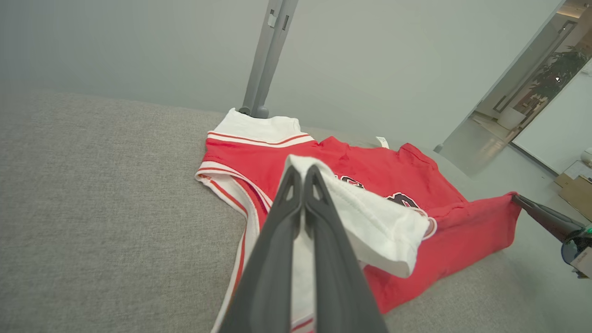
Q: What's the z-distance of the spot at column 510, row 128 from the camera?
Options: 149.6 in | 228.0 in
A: 149.6 in
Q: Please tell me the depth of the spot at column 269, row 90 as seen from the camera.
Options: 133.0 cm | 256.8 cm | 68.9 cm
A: 68.9 cm
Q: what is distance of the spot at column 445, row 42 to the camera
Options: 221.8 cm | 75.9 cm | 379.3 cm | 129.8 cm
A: 75.9 cm
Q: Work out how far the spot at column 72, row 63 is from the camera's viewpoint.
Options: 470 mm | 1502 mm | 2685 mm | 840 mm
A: 470 mm
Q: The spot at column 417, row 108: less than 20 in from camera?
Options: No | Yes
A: No
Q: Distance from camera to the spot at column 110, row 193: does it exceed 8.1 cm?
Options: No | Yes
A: Yes
